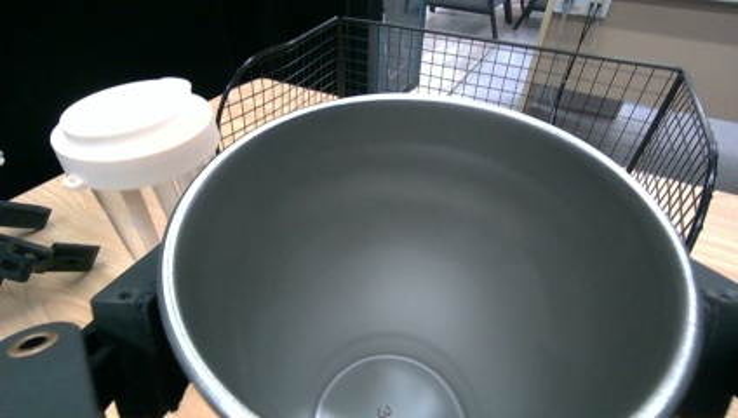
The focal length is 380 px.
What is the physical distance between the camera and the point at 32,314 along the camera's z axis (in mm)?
308

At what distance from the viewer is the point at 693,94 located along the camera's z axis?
261 millimetres

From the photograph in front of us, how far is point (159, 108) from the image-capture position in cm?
20.9

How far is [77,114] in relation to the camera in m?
0.20

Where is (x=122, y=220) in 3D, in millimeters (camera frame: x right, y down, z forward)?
(-145, 7, 222)

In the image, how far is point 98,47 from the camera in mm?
998

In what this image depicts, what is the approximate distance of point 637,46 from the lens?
1.32 m

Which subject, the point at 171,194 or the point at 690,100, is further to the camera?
the point at 690,100

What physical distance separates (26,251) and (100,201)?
133 millimetres

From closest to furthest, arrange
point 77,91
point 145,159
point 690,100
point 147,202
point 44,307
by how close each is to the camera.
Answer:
point 145,159, point 147,202, point 690,100, point 44,307, point 77,91

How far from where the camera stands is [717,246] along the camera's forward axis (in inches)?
14.95

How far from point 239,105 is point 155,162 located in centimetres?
46.0

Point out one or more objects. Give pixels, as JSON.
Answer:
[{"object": "cup", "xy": [436, 262]}]

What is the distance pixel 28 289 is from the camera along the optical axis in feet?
1.07

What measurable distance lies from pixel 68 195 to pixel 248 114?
0.26m

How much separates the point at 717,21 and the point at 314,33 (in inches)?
59.16

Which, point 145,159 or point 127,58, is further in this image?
point 127,58

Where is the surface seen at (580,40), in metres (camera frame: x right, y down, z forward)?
(0.772, -0.610, 1.366)
